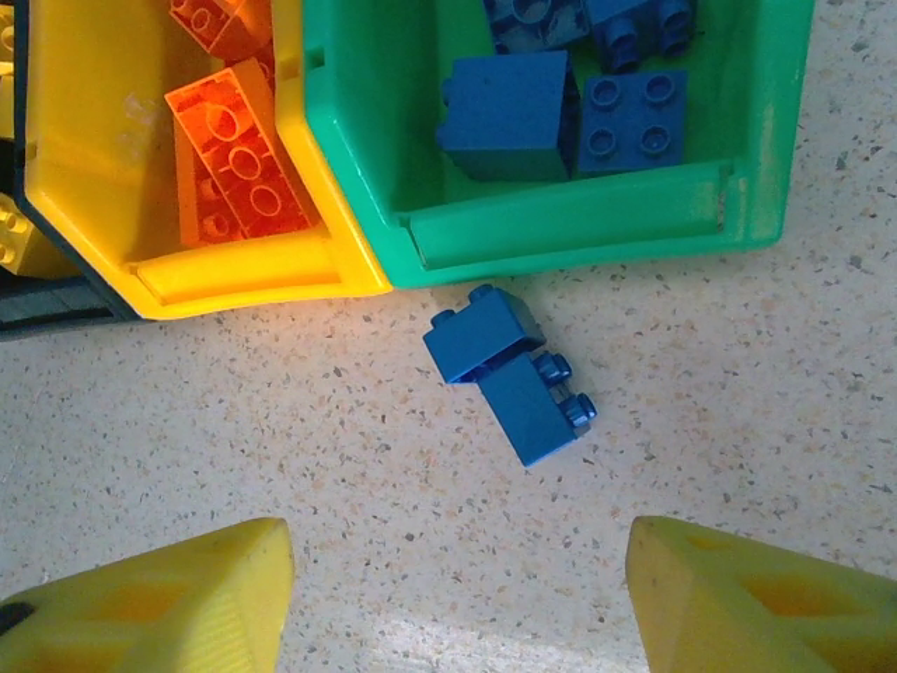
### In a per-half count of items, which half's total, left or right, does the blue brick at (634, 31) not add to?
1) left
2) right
1) left

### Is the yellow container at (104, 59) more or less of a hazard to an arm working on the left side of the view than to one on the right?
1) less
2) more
2) more

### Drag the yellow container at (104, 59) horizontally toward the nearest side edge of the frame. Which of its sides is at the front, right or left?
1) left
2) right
1) left

